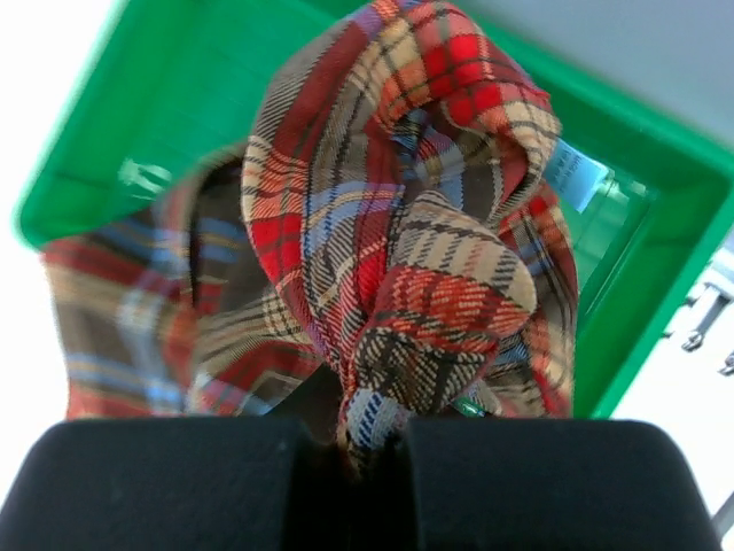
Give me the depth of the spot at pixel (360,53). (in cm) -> about 12.8 cm
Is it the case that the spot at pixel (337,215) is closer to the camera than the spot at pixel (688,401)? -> yes
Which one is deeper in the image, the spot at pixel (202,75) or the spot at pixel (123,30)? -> the spot at pixel (202,75)
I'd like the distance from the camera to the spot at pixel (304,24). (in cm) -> about 31.3 cm
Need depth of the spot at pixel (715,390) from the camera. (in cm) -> about 29.6 cm
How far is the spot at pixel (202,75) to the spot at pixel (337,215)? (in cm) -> about 27.2 cm
